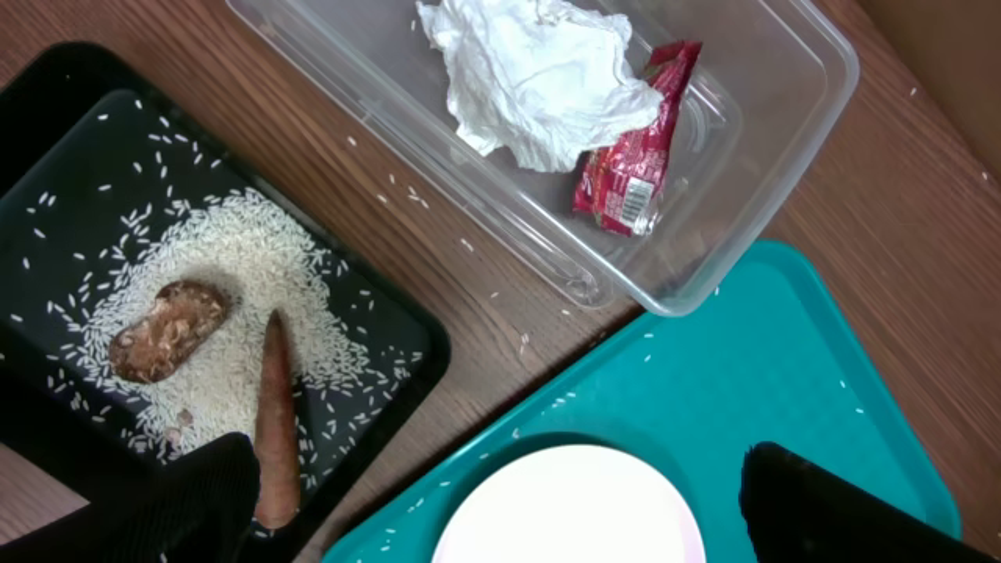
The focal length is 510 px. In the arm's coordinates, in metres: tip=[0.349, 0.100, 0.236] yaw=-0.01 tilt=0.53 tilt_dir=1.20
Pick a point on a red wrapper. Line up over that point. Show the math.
Red wrapper: at (620, 185)
Going straight down, the gripper lands at: (426, 347)
Error right in the picture ≈ 0.123 m
Error up in the picture ≈ 0.107 m
Picture right, in the arm's axes = (cos(yaw), sin(yaw)) = (cos(-0.01), sin(-0.01)) = (1.000, -0.010)
Picture up, in the arm's axes = (-sin(yaw), cos(yaw)) = (0.010, 1.000)
Move = error right × picture right + error up × picture up = 0.123 × (1.000, -0.010) + 0.107 × (0.010, 1.000) = (0.124, 0.106) m
New position = tip + move = (0.349, 0.100) + (0.124, 0.106) = (0.473, 0.206) m
Length of the move = √(0.124² + 0.106²) = 0.163 m
Lined up before moving (within 0.02 m)? 0.163 ≥ 0.02, so no
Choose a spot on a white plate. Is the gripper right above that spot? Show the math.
White plate: at (579, 505)
Going straight down, the gripper lands at: (426, 347)
Error right in the picture ≈ 0.102 m
Error up in the picture ≈ -0.106 m
Picture right, in the arm's axes = (cos(yaw), sin(yaw)) = (cos(-0.01), sin(-0.01)) = (1.000, -0.010)
Picture up, in the arm's axes = (-sin(yaw), cos(yaw)) = (0.010, 1.000)
Move = error right × picture right + error up × picture up = 0.102 × (1.000, -0.010) + (-0.106) × (0.010, 1.000) = (0.101, -0.107) m
New position = tip + move = (0.349, 0.100) + (0.101, -0.107) = (0.450, -0.007) m
Length of the move = √(0.101² + (-0.107)²) = 0.147 m
Lined up (within 0.02 m)? 0.147 ≥ 0.02, so no
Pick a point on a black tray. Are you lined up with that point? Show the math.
Black tray: at (68, 149)
Going straight down, the gripper lands at: (426, 347)
Error right in the picture ≈ -0.209 m
Error up in the picture ≈ 0.116 m
Picture right, in the arm's axes = (cos(yaw), sin(yaw)) = (cos(-0.01), sin(-0.01)) = (1.000, -0.010)
Picture up, in the arm's axes = (-sin(yaw), cos(yaw)) = (0.010, 1.000)
Move = error right × picture right + error up × picture up = -0.209 × (1.000, -0.010) + 0.116 × (0.010, 1.000) = (-0.208, 0.118) m
New position = tip + move = (0.349, 0.100) + (-0.208, 0.118) = (0.141, 0.218) m
Length of the move = √((-0.208)² + 0.118²) = 0.239 m
Lined up (within 0.02 m)? 0.239 ≥ 0.02, so no
